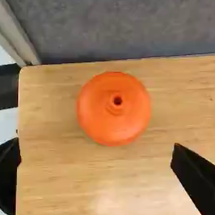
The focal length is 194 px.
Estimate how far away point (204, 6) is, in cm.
28.4
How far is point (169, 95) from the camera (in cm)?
38.0
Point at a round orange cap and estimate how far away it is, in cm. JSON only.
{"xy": [112, 107], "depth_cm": 15.6}
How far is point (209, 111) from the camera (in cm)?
37.6
